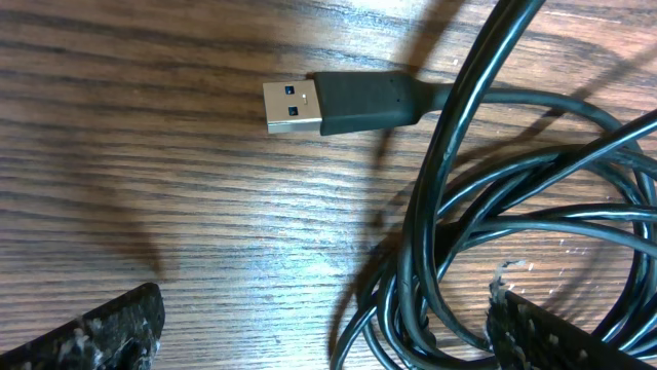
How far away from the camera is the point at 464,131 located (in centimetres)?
7.0

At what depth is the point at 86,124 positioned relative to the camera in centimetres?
8.1

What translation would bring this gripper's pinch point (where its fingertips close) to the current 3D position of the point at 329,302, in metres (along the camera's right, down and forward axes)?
(0.001, 0.008, 0.023)

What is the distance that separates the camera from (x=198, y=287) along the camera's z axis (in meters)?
0.107

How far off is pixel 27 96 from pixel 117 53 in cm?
2.3

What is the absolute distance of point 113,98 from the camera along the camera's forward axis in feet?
0.260

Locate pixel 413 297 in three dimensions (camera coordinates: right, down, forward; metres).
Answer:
(0.024, 0.032, 0.096)

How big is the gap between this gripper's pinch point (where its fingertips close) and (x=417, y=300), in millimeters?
29

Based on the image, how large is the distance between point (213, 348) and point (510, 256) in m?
0.114

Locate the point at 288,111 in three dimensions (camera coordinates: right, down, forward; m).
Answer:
(-0.009, -0.017, 0.077)

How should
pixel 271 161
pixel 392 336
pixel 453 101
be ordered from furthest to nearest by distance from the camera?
pixel 392 336, pixel 271 161, pixel 453 101

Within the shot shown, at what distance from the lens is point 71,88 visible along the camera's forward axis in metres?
0.077

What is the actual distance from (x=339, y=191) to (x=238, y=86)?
0.041 meters

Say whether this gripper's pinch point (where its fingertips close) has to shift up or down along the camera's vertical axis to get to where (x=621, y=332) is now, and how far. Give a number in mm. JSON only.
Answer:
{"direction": "down", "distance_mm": 21}

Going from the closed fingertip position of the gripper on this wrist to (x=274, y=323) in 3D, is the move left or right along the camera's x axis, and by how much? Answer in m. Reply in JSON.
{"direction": "left", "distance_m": 0.019}

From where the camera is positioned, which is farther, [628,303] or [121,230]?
[628,303]

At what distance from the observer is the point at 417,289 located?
9.9 centimetres

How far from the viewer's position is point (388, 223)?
0.108m

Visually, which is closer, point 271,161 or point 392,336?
point 271,161

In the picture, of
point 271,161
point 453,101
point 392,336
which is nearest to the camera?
point 453,101

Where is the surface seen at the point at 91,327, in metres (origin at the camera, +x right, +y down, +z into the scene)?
(-0.049, 0.029, 0.068)

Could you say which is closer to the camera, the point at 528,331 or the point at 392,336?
the point at 528,331

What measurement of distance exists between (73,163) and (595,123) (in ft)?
0.498

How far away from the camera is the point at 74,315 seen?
104mm

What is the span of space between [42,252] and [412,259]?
0.103 metres

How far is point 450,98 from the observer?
70mm
